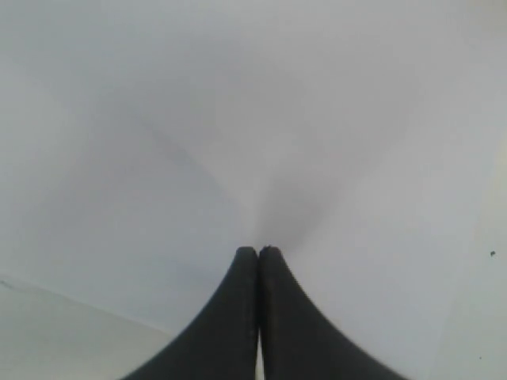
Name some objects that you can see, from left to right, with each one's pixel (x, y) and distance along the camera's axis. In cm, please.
1. white paper sheet: [44, 335], 10.6 cm
2. white paper sheet: [142, 145], 11.9 cm
3. white paper sheet: [473, 344], 17.4 cm

